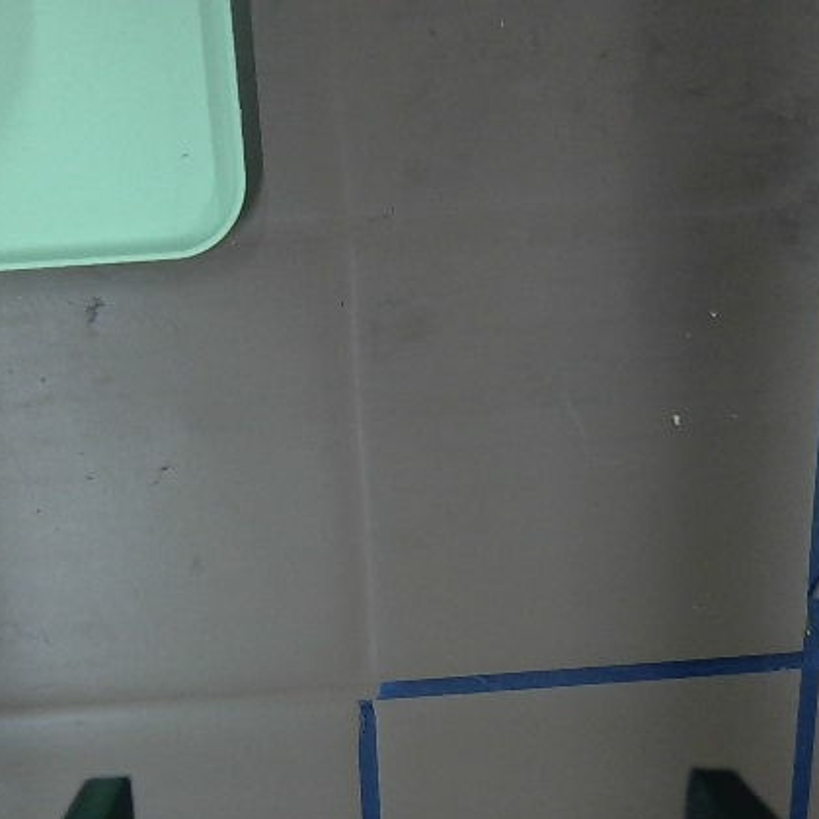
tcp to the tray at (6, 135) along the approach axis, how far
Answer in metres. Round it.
0.26 metres.

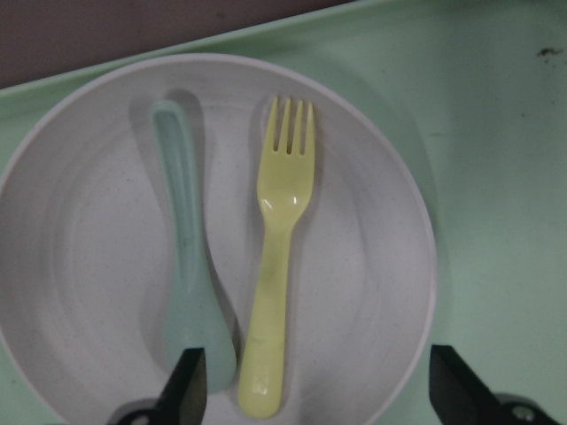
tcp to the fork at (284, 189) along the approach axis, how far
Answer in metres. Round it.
0.03 metres.

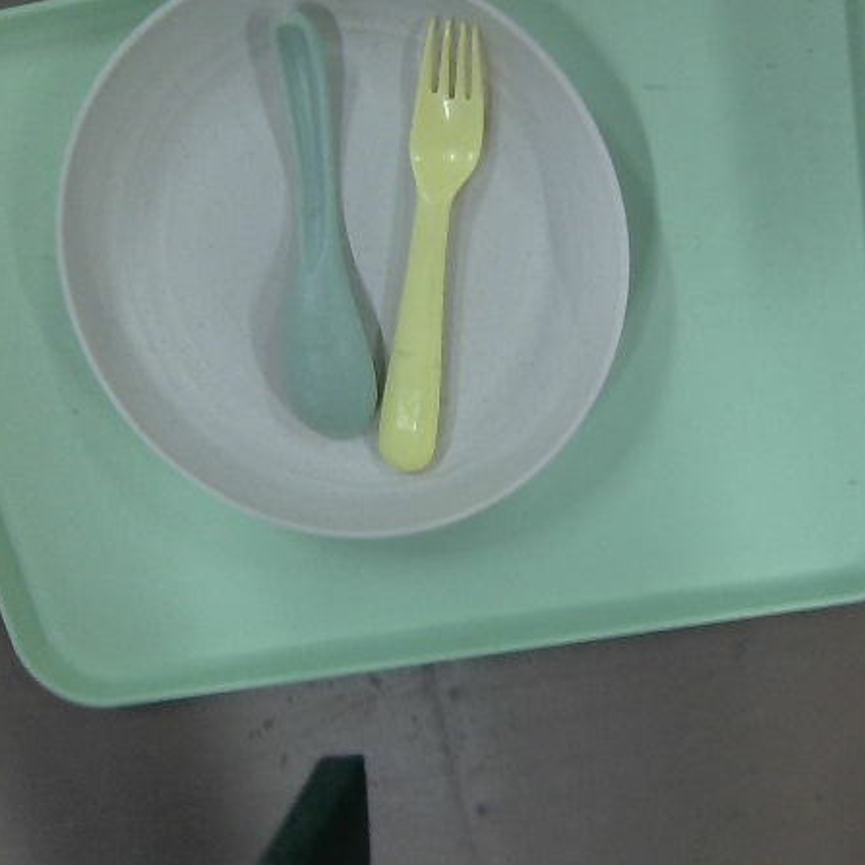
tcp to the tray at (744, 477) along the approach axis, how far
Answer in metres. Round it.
0.19 metres.

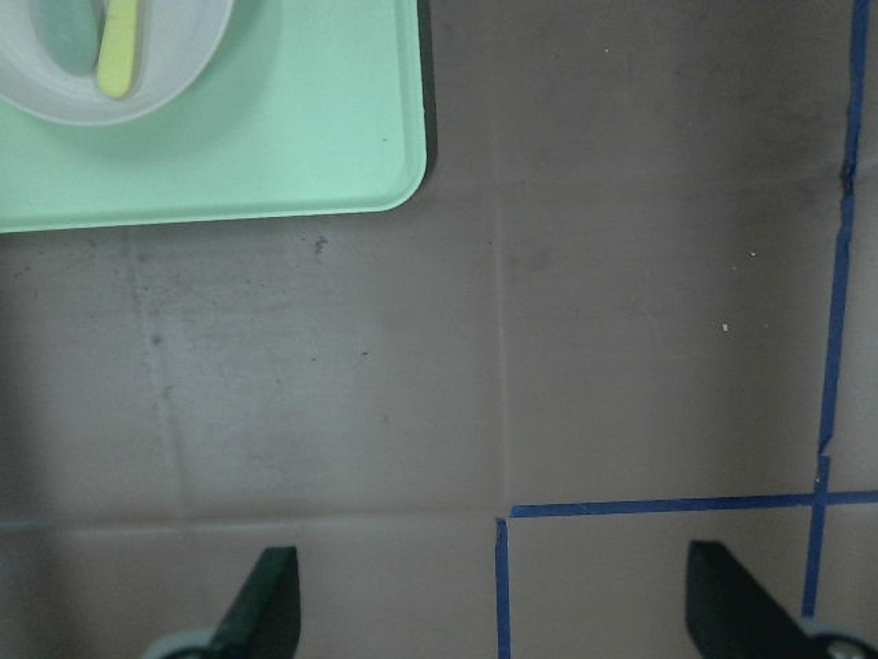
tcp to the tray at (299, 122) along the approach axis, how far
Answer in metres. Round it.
0.27 metres.

